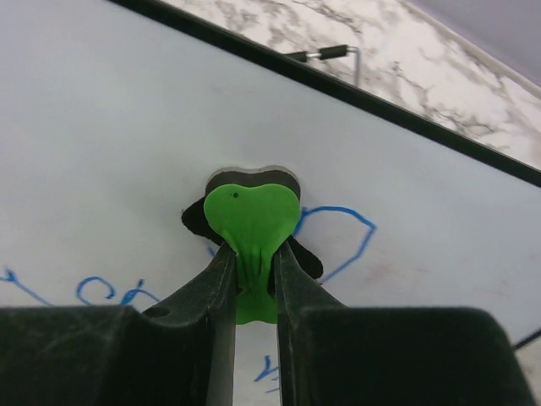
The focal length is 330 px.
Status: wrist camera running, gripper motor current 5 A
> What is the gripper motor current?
The gripper motor current is 5 A.
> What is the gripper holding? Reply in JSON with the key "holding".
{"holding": "green and black object"}
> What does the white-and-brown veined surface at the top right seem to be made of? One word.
Marble
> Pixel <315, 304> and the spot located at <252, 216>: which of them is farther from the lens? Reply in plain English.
Between the spot located at <252, 216> and pixel <315, 304>, the one that lies farther from the camera is the spot located at <252, 216>.
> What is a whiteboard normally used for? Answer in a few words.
Writing and drawing with markers
